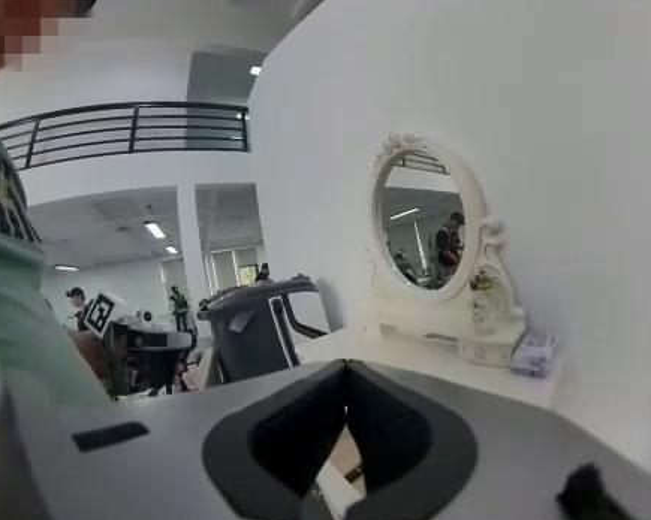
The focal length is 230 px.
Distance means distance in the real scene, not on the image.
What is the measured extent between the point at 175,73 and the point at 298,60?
2890 millimetres

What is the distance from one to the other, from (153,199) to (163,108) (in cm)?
135.2

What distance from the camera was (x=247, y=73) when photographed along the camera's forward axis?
391.0cm

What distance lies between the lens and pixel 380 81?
2.838 ft

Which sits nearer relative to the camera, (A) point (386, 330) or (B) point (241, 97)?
(A) point (386, 330)

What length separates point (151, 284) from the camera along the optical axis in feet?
18.430

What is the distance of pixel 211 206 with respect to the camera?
3.663 metres

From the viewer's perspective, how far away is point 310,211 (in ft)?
5.368

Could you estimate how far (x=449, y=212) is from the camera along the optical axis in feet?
2.402

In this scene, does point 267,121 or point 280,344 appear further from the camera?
point 267,121

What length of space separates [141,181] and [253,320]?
253.6cm

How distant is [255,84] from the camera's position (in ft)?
8.508

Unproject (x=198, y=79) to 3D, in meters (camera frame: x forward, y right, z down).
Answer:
(3.490, -2.618, -3.536)

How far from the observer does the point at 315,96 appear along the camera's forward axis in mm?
1366

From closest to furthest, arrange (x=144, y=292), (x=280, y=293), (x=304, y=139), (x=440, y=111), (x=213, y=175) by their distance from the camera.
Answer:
(x=440, y=111), (x=280, y=293), (x=304, y=139), (x=213, y=175), (x=144, y=292)

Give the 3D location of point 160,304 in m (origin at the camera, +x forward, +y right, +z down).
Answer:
(5.681, -4.653, 1.260)

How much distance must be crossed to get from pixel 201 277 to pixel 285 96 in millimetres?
2141

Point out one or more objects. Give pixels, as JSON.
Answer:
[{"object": "mirror", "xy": [419, 220]}]
